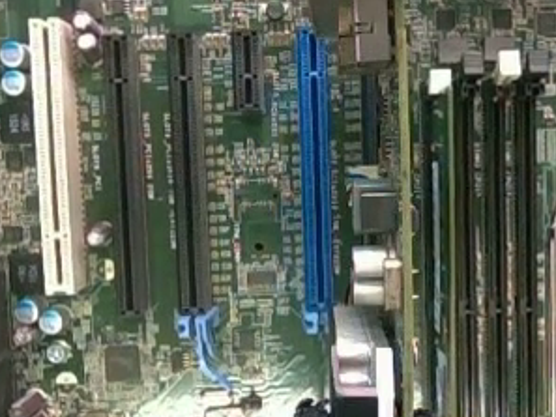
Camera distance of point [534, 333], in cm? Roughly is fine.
24 centimetres
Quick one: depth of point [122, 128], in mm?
236 millimetres
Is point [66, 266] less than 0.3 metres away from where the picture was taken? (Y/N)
Y
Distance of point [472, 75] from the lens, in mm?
220 millimetres
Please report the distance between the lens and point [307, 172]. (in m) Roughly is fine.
0.24 metres
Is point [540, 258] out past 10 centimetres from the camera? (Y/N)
Y
